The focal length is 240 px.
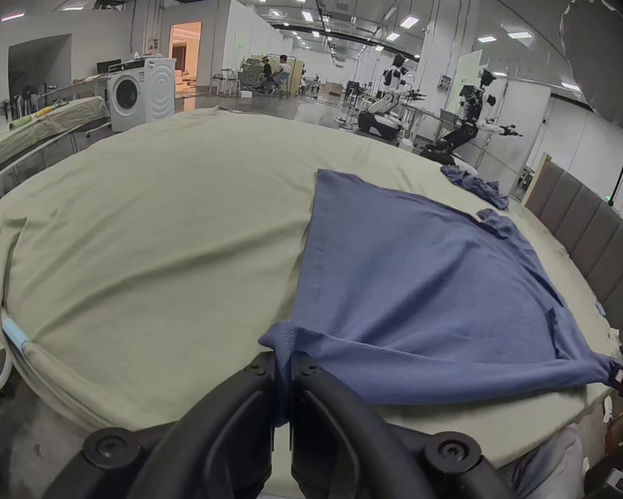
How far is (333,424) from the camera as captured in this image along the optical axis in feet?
0.20

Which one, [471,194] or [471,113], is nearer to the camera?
[471,194]

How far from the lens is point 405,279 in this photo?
0.25 meters

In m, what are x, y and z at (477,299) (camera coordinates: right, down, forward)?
(0.211, 0.060, 0.249)

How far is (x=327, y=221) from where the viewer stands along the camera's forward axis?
0.32 meters

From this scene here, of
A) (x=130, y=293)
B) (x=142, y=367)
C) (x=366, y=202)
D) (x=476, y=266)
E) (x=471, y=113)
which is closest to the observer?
(x=142, y=367)

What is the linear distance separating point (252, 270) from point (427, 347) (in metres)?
0.18

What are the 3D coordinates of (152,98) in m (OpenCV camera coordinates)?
(-1.609, -1.607, 1.750)

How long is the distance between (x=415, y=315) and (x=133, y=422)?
0.811 feet

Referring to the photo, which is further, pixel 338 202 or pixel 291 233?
pixel 338 202

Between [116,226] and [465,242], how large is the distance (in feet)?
1.72

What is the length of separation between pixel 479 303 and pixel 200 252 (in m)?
0.33

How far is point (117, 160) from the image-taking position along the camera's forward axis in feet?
1.20

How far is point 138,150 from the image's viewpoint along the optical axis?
1.388ft

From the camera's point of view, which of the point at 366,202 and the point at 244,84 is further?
the point at 244,84

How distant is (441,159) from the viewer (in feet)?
7.46

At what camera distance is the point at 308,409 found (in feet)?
0.24

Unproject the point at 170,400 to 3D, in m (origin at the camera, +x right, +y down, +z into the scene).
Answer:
(-0.091, 0.102, 0.118)

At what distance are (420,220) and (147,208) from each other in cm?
43.4

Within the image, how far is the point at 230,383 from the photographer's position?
76 millimetres

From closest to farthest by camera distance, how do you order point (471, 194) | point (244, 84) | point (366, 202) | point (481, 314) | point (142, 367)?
point (142, 367), point (481, 314), point (366, 202), point (471, 194), point (244, 84)

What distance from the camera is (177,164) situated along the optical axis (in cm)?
38.8

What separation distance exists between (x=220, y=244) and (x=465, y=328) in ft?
0.91
